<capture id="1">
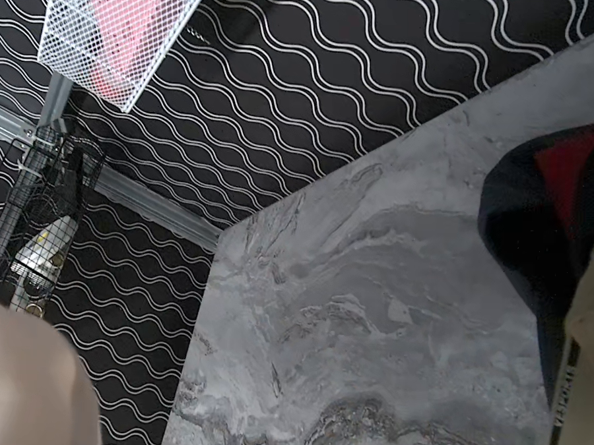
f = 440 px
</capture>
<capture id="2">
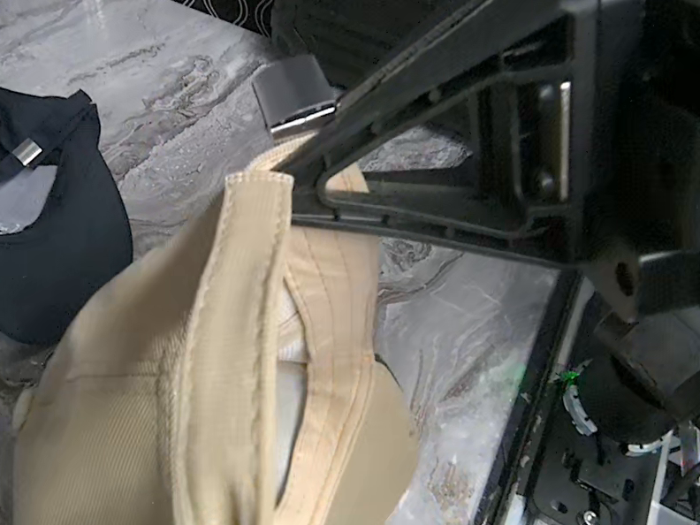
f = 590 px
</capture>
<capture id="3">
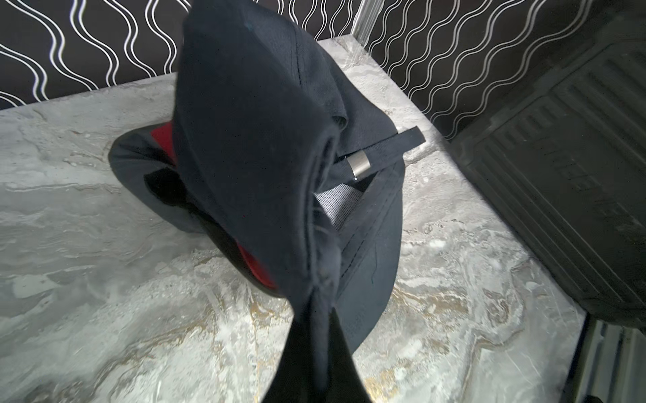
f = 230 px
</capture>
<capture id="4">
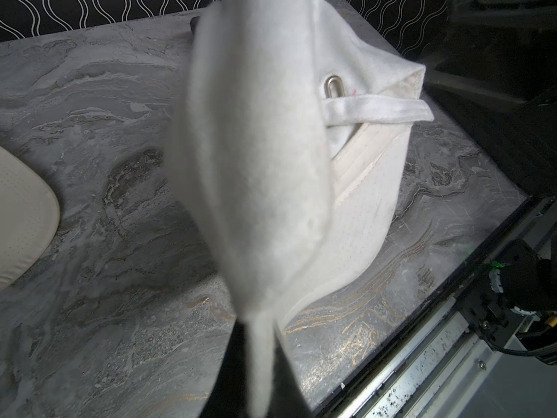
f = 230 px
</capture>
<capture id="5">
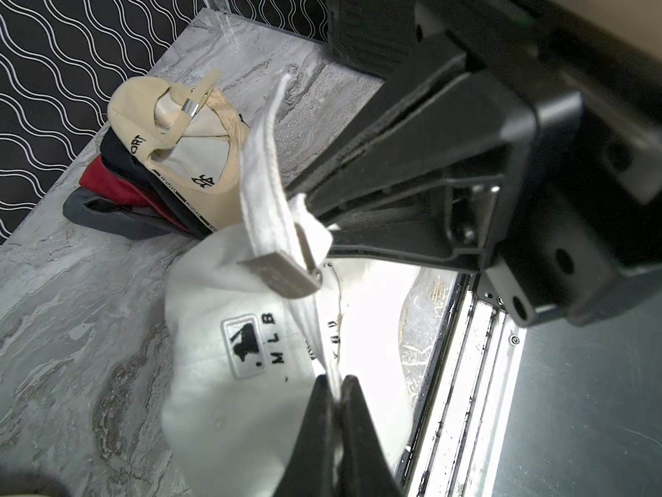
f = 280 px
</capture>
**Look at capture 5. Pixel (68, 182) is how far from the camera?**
50.7 centimetres

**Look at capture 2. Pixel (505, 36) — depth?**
15.6 centimetres

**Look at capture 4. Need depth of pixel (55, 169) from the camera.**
30.2 centimetres

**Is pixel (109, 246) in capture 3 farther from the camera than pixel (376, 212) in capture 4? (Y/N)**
Y

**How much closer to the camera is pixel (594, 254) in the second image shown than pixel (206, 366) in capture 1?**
56.4 centimetres

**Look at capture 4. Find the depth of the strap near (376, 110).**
15.3 centimetres

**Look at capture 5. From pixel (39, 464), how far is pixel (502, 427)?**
59.1 centimetres

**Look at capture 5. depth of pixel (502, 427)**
35.1 centimetres

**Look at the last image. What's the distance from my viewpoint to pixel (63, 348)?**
42.3 centimetres

